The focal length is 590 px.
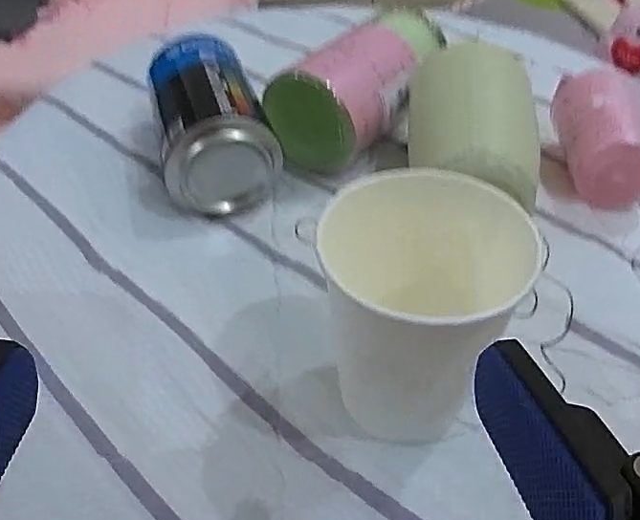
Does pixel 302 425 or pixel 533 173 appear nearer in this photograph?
pixel 302 425

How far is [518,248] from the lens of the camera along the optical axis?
18.9 cm

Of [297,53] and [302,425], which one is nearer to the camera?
[302,425]

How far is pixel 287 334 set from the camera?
262 mm

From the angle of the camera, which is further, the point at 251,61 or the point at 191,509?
the point at 251,61

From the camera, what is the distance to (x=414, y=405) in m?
0.200

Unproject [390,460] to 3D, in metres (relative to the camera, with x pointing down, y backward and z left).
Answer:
(0.077, -0.218, -0.028)

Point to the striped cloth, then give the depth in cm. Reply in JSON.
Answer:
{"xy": [170, 463], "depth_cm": 21.2}

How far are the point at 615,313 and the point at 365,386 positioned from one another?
0.149 meters

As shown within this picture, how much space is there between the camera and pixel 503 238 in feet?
0.642

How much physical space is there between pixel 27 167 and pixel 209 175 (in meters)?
0.142

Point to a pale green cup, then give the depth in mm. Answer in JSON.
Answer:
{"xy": [475, 118], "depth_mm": 284}

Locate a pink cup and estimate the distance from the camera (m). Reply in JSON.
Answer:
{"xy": [606, 131], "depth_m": 0.304}

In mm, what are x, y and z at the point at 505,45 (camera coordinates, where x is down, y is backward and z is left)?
(-187, -488, -171)

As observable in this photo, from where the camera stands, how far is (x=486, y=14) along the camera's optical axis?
130.6cm

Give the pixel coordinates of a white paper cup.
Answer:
(412, 297)

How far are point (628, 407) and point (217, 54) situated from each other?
0.963 feet

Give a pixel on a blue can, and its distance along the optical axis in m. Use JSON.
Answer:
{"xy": [207, 127], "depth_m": 0.284}

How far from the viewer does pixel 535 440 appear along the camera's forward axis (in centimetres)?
9.2

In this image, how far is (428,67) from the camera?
0.324 metres

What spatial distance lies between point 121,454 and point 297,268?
0.412ft

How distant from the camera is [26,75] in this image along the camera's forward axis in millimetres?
797
